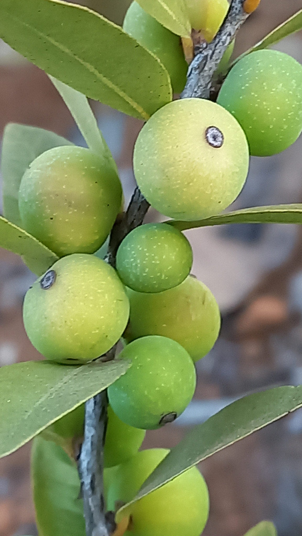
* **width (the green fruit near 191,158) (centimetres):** 1.0
